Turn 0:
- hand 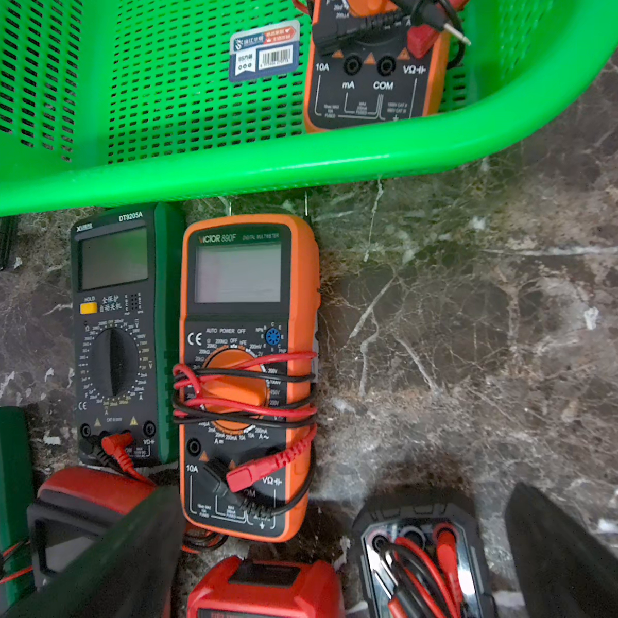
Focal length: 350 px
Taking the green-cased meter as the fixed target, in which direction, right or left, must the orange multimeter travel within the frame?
left

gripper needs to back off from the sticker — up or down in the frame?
down

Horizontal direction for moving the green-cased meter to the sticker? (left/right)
right

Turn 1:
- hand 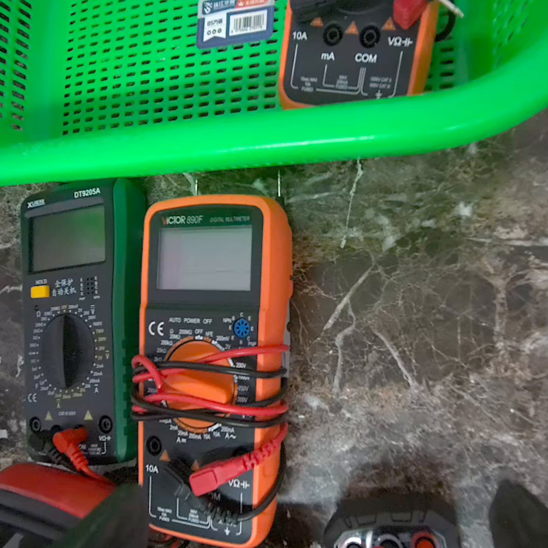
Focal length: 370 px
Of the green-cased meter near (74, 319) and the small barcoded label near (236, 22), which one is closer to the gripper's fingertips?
green-cased meter

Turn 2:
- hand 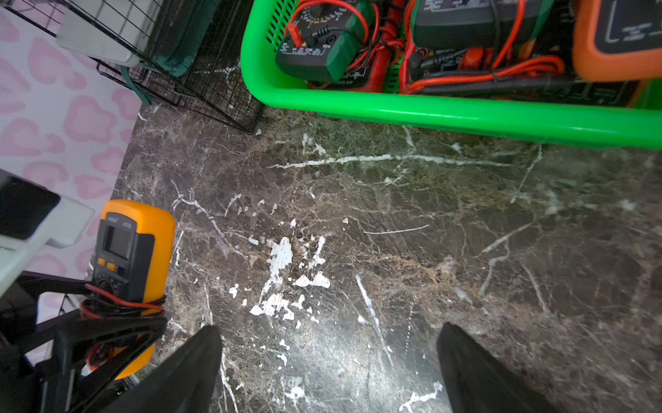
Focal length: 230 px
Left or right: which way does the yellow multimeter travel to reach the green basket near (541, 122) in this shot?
right

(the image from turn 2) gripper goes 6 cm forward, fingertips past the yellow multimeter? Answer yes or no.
no

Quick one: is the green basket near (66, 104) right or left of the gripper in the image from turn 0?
left

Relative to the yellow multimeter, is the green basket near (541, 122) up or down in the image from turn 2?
up

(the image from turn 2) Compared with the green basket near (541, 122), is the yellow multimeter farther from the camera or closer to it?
farther

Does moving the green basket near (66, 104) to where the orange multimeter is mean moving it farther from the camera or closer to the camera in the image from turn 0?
closer

